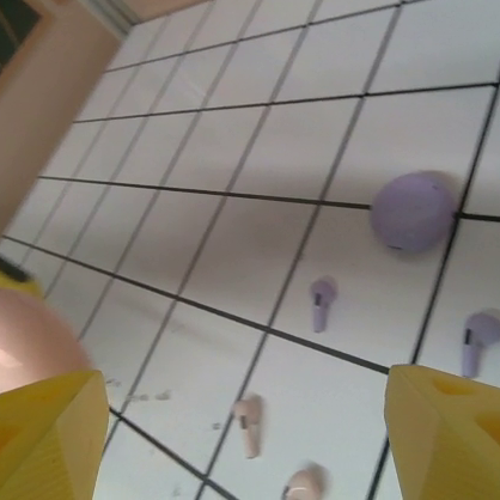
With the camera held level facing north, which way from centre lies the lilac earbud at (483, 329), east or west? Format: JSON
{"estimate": "east"}
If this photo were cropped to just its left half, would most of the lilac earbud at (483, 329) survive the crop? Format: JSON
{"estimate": "no"}
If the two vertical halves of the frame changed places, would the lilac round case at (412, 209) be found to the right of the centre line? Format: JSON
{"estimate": "no"}
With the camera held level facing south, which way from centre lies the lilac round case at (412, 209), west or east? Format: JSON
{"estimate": "west"}
